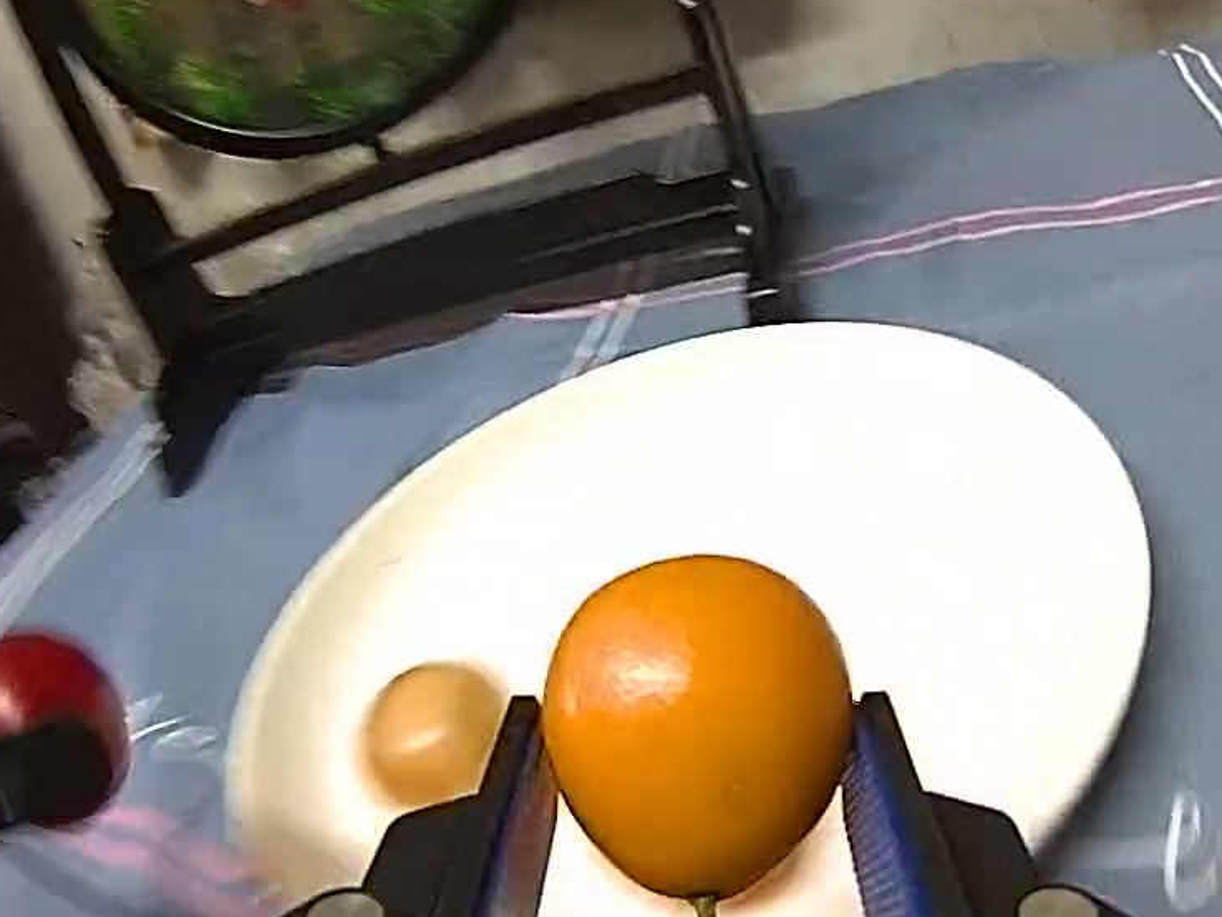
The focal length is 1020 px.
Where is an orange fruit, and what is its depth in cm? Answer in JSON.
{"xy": [697, 718], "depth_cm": 10.2}
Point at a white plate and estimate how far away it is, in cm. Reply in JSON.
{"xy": [984, 445], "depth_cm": 28.9}
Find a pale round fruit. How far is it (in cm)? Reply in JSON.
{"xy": [431, 728], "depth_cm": 24.7}
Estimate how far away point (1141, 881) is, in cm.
18.8
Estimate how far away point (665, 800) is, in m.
0.101
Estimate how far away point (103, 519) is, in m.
0.492
